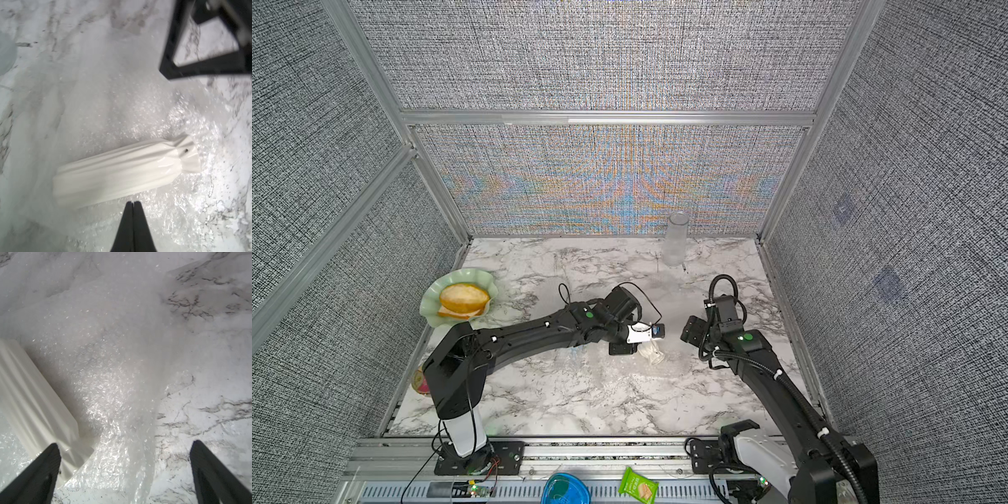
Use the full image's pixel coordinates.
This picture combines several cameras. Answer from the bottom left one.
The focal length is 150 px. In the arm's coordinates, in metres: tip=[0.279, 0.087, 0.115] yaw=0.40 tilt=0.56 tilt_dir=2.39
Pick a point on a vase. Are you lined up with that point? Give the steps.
Vase: at (26, 396)
Where the gripper would land: (141, 413)
Offset right in the image: about -0.139 m
Offset up in the image: about 0.021 m
Image right, in the arm's axes = (cos(yaw), sin(yaw)) = (cos(0.40), sin(0.40)) = (0.921, 0.389)
Image up, in the arm's axes = (-sin(yaw), cos(yaw)) = (-0.389, 0.921)
Move = offset right * image right + offset up * image up = -0.139 * (0.921, 0.389) + 0.021 * (-0.389, 0.921) = (-0.136, -0.035) m
Goal = tip + move = (0.279, 0.087) + (-0.136, -0.035) = (0.143, 0.052) m
Length of the move = sqrt((-0.136)^2 + (-0.035)^2) = 0.140 m
Lined up (within 0.02 m)? 0.140 >= 0.02, so no
